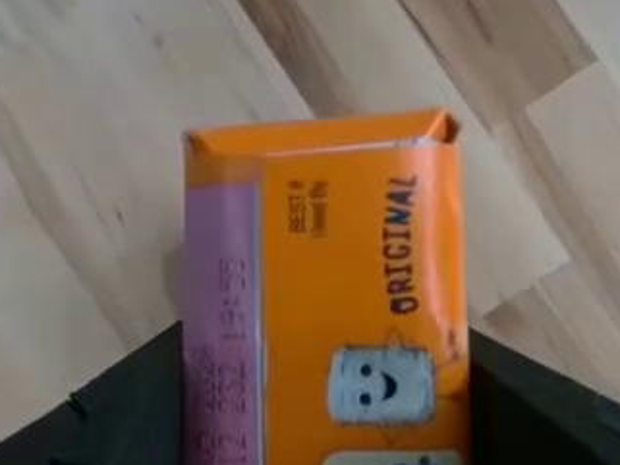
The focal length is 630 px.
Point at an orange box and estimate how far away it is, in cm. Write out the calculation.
Location: (325, 359)
Edges: (186, 346), (466, 346)
Size in pixels = 466 − 186 = 280 px
Physical size ≈ 3.8 cm
Depth = focal length × physical size / size in pixels = 630 × 3.8 / 280 = 8.6 cm
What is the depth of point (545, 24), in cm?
20.7
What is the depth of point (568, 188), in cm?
20.4
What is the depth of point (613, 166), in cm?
20.3
